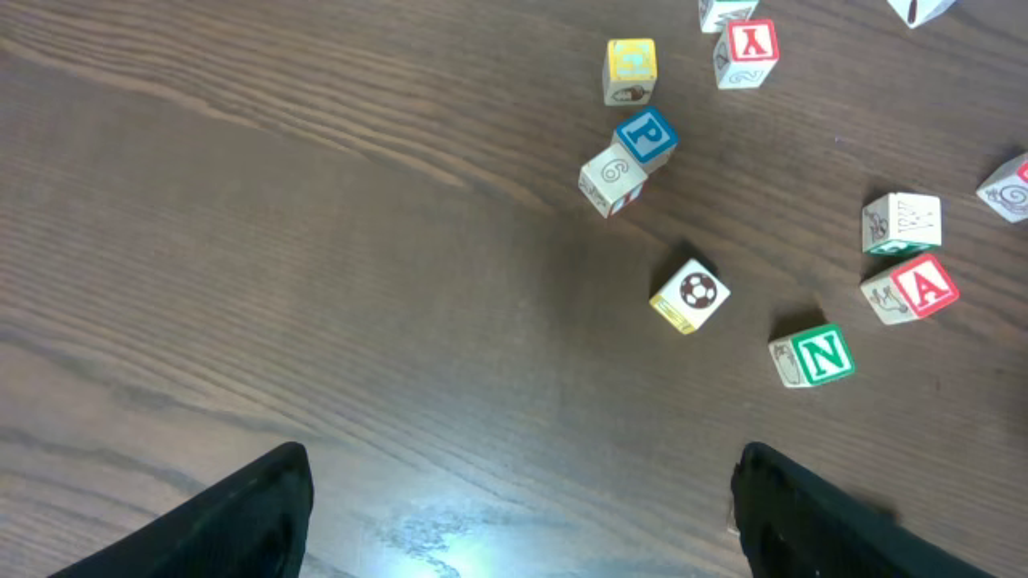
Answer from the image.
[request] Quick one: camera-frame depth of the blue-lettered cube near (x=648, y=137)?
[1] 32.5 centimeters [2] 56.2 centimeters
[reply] [1] 32.5 centimeters
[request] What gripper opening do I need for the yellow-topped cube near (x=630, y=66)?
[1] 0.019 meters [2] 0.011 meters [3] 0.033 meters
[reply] [3] 0.033 meters
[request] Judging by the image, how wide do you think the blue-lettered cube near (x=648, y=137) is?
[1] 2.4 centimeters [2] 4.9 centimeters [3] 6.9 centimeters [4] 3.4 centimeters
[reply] [4] 3.4 centimeters
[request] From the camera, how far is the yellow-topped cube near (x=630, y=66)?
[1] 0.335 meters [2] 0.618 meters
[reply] [1] 0.335 meters
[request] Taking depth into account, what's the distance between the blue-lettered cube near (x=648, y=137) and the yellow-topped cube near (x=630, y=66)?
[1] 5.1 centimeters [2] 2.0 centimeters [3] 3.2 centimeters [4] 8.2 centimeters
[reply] [1] 5.1 centimeters
